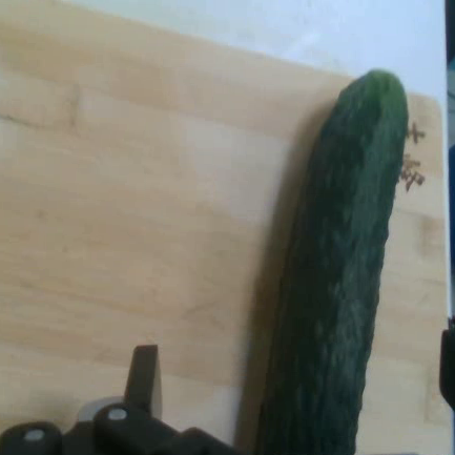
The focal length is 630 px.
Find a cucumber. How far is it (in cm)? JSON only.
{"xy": [337, 284], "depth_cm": 23.7}
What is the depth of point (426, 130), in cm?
32.2
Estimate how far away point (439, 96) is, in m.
0.34
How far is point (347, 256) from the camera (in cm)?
24.1
